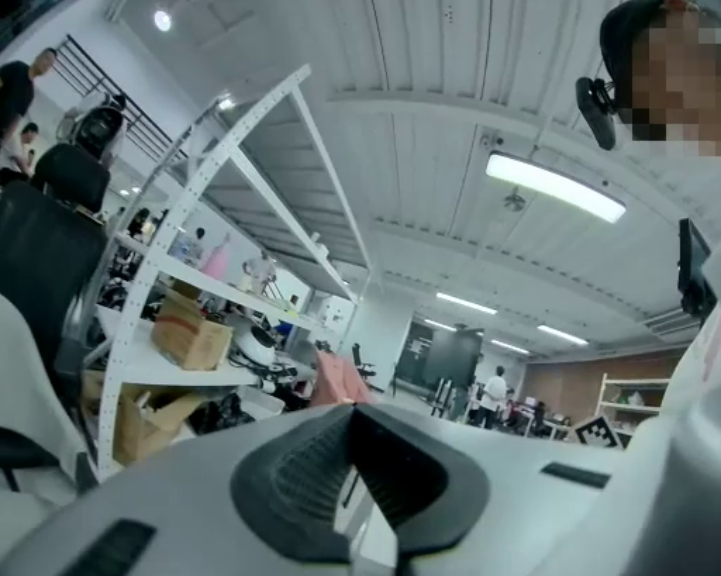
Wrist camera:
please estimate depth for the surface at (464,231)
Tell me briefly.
The distance between the lens and the surface at (464,231) is 270.7 cm.
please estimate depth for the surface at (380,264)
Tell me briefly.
The distance between the lens and the surface at (380,264) is 471.2 cm.
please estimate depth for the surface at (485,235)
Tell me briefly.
The distance between the lens and the surface at (485,235) is 237.0 cm.
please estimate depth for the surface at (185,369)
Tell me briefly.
The distance between the lens and the surface at (185,369) is 60.5 cm.
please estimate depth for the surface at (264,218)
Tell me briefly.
The distance between the lens and the surface at (264,218) is 103.9 cm.
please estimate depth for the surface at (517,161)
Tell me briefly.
The distance between the lens and the surface at (517,161) is 118.4 cm.
